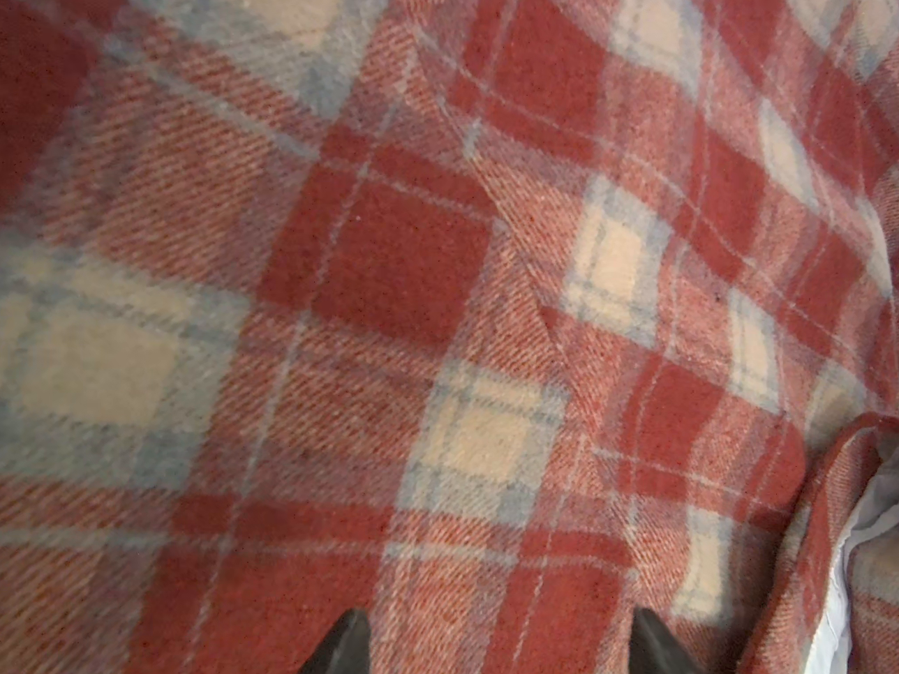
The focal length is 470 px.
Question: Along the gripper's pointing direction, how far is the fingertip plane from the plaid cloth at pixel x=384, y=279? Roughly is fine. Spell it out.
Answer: two inches

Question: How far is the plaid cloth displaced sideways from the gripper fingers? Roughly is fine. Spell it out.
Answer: one inch to the left

